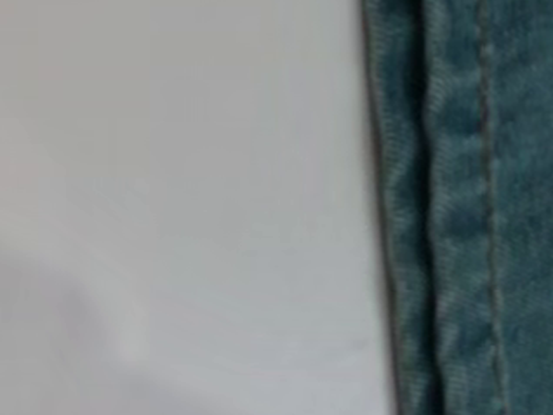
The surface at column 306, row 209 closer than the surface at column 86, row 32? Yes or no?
no

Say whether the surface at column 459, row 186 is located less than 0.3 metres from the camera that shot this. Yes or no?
yes

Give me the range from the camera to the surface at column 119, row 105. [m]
0.145

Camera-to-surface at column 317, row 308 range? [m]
0.170

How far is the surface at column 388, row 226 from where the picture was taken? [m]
0.178

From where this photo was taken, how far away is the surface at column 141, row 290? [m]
0.149

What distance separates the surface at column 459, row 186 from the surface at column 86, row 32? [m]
0.074

